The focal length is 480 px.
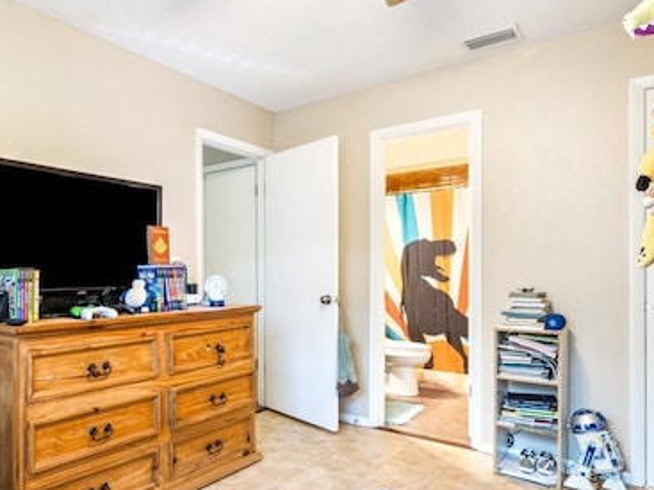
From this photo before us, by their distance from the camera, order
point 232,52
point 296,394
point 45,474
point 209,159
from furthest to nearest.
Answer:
point 209,159 → point 296,394 → point 232,52 → point 45,474

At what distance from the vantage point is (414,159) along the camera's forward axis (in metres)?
5.29

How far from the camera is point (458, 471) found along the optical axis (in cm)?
280

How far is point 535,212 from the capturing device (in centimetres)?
317

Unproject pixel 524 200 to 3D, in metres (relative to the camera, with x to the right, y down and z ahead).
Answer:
(1.14, -0.25, 3.20)

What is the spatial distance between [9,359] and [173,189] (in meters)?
1.66

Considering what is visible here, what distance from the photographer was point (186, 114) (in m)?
3.17

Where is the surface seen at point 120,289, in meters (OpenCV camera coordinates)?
(-1.04, 0.22, 2.23)

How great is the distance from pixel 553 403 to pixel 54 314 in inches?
104

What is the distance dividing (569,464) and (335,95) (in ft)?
9.30

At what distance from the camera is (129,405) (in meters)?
1.94

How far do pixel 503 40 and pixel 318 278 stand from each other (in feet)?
5.83

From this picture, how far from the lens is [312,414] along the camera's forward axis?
11.1 ft

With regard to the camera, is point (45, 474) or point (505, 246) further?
point (505, 246)

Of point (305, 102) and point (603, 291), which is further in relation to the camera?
point (305, 102)

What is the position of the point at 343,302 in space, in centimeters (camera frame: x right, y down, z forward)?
(9, 45, 371)

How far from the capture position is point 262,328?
3.77m

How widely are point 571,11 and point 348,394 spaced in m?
2.58

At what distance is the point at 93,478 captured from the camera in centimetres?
179

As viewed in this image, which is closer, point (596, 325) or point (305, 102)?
point (596, 325)

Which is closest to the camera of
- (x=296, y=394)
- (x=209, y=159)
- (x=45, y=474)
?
(x=45, y=474)

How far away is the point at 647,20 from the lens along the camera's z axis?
140cm

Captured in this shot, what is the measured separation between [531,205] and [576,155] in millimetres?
338
